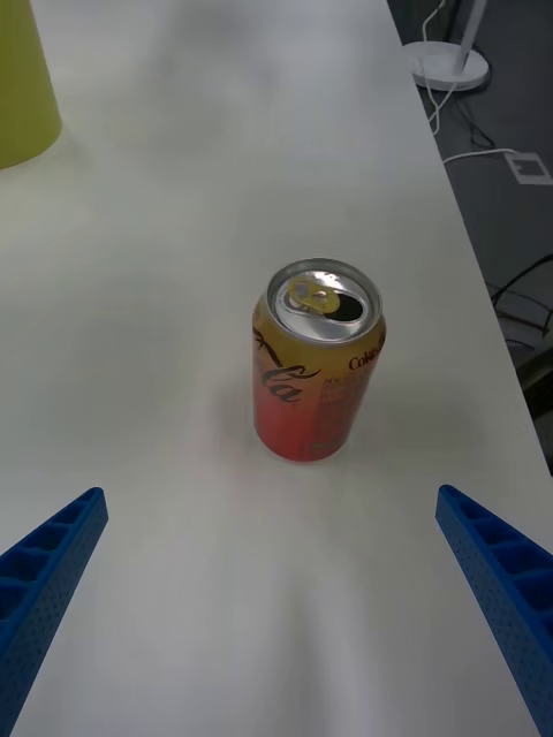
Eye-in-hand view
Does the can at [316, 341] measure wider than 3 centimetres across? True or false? true
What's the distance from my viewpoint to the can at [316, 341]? about 20.0 centimetres
